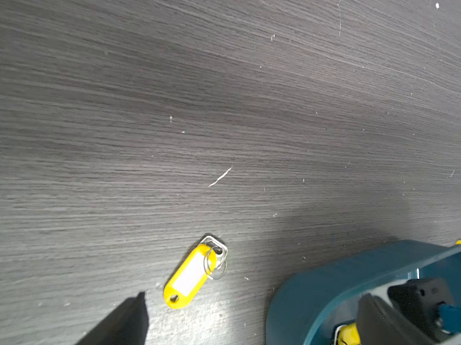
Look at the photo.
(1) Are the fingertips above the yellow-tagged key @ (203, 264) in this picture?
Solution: no
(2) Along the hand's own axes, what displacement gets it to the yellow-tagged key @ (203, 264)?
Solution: 0.033 m to the left / 0.056 m down / 0.078 m forward
